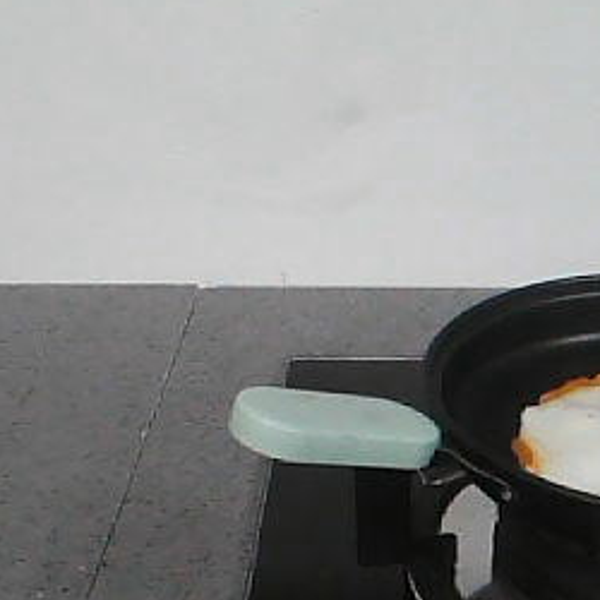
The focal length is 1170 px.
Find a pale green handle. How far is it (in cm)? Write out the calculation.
Pixel: (313, 428)
Opposite edges: (230, 418), (438, 440)
Span in pixels = √((438 − 230)² + (440 − 418)²) = 209 px
Real span ≈ 6.2 cm
Depth = focal length × real span / span in pixels = 1170 × 6.2 / 209 = 34.7 cm
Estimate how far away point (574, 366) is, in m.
0.46
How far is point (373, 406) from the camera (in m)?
0.35
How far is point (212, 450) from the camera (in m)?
0.53
